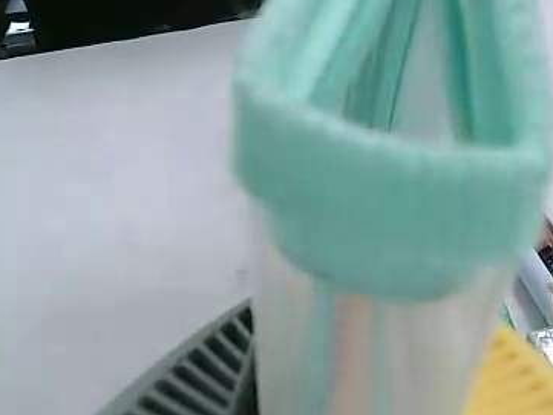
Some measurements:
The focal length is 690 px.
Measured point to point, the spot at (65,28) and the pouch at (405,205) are 63.2cm apart.
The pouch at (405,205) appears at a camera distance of 7.6cm.
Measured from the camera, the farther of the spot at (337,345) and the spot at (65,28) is the spot at (65,28).
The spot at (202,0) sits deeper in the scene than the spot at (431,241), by 54.0cm.
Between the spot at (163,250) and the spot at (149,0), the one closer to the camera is the spot at (163,250).
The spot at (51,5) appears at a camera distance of 63.4cm.
